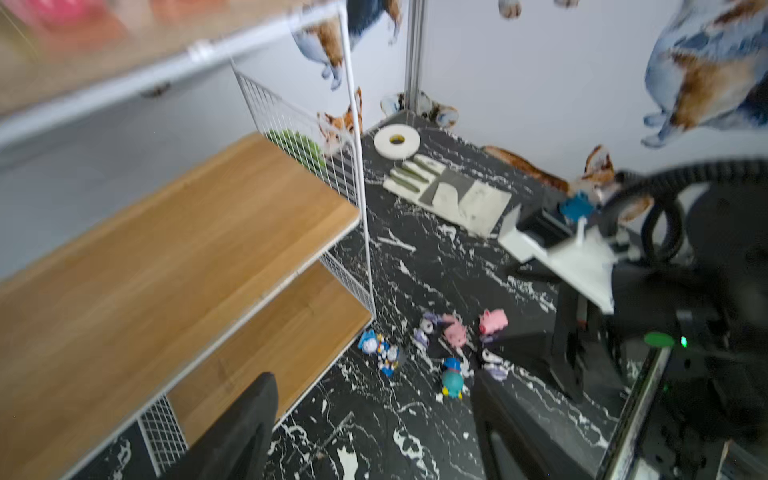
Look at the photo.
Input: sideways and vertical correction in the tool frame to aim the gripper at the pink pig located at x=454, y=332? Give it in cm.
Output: The alignment correction needed for the pink pig located at x=454, y=332 in the gripper's own frame is 12.1 centimeters right and 22.5 centimeters down.
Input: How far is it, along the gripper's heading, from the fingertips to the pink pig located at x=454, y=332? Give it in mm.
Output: Still 243 millimeters.
